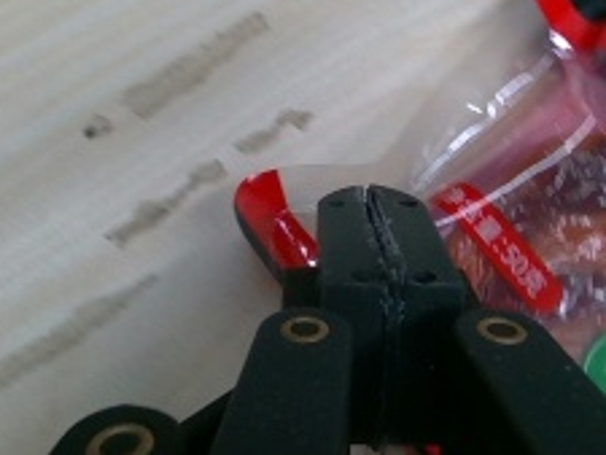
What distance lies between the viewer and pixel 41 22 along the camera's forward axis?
13.9 centimetres

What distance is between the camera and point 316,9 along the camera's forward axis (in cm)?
14.1

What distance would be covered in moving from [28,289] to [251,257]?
0.155 feet

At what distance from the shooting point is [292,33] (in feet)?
0.458

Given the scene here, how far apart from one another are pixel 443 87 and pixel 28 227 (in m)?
0.099

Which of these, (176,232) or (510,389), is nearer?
(510,389)

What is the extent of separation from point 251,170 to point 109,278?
3.8 centimetres

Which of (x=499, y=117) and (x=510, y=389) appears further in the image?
(x=499, y=117)

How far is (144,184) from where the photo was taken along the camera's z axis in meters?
0.130

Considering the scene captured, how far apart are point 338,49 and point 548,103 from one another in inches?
1.96

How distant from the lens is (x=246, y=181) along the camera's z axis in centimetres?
12.7

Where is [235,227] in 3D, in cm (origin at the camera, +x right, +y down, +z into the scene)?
(-1.5, 0.0, 12.8)

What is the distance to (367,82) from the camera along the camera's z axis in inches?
5.40

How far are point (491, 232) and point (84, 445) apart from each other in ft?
0.239

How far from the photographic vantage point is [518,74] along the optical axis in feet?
0.454

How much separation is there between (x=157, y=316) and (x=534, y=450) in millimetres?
88

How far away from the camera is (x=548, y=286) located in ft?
0.319

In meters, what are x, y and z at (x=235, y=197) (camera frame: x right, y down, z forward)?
(-0.014, -0.007, 0.127)

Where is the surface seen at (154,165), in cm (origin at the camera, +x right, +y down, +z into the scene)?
(-3.3, -1.4, 13.1)

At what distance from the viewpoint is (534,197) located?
10.7cm

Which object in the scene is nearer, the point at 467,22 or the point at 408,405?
the point at 408,405
